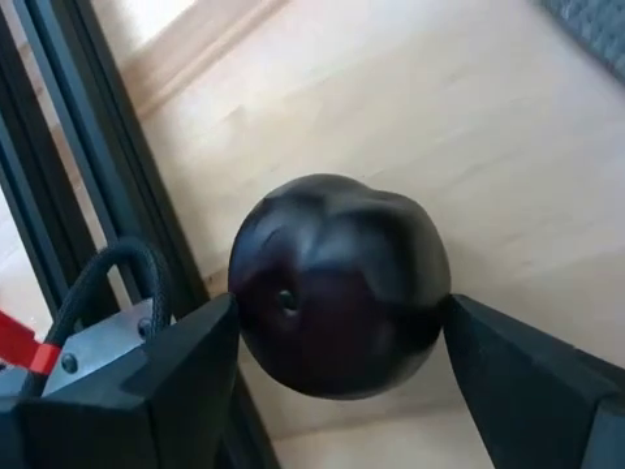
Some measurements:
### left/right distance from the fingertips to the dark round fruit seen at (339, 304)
Left 0.003 meters

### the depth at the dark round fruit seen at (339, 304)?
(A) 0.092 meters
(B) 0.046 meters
(A)

